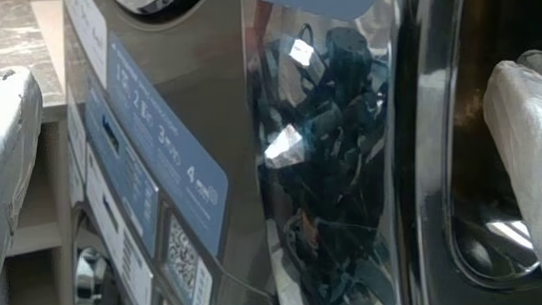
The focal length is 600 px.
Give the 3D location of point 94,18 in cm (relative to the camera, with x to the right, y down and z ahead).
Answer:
(-22.0, -16.7, 71.7)

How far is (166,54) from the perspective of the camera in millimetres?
542

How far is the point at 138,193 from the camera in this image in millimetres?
679

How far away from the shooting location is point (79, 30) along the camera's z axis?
31.85 inches

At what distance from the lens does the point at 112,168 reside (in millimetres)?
762

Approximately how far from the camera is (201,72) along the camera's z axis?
49.0 cm

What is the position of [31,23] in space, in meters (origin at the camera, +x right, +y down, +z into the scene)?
(-0.587, -0.315, 1.401)

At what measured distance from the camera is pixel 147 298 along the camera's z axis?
735mm

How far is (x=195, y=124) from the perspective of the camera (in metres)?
0.52

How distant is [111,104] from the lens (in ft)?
2.34

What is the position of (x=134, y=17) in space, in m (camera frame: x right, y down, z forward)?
(-0.141, -0.139, 0.597)

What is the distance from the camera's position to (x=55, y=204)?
144.2 cm
